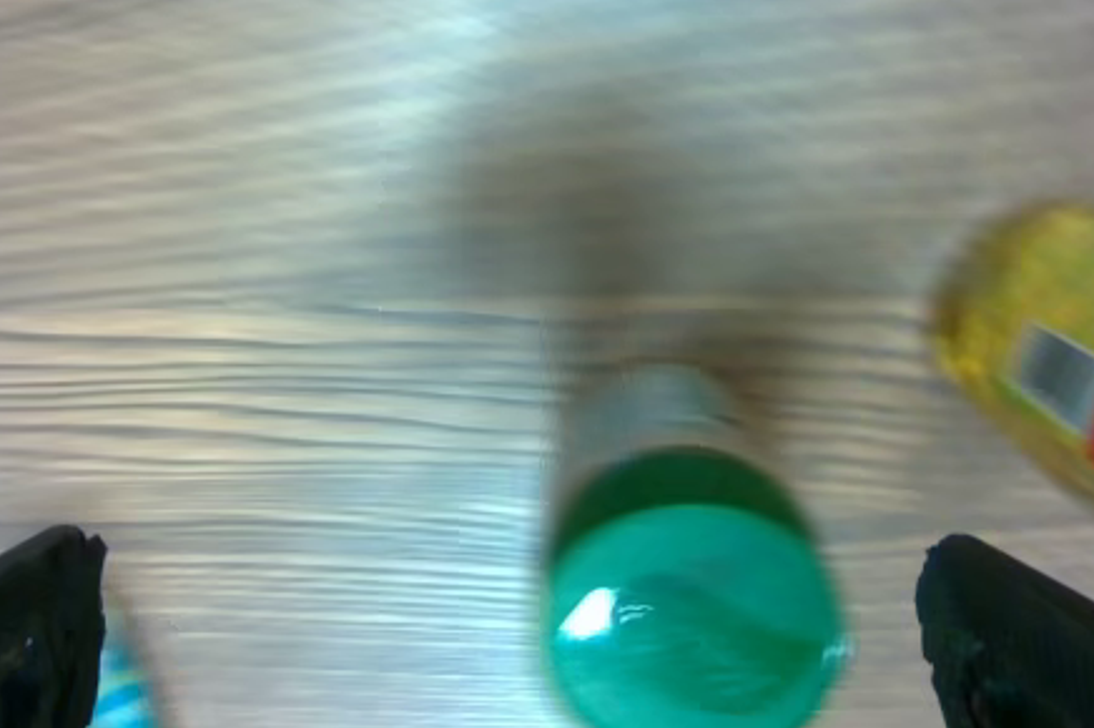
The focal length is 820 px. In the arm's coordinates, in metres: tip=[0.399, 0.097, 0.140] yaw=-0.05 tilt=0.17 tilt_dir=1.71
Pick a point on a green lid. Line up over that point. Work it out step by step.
Green lid: pixel (693, 621)
Where the gripper would land: (551, 266)
Error right in the image: about 0.030 m
Error up in the image: about -0.048 m
Image right, in the arm's axes = (cos(yaw), sin(yaw)) = (cos(-0.05), sin(-0.05)) = (0.999, -0.050)
Image up, in the arm's axes = (-sin(yaw), cos(yaw)) = (0.050, 0.999)
Move = error right * image right + error up * image up = 0.030 * (0.999, -0.050) + (-0.048) * (0.050, 0.999) = (0.028, -0.049) m
Target = tip + move = (0.399, 0.097) + (0.028, -0.049) = (0.427, 0.048) m
Distance to move = sqrt(0.028^2 + (-0.049)^2) = 0.056 m
Lined up to begin with (within 0.02 m)? 0.056 >= 0.02, so no
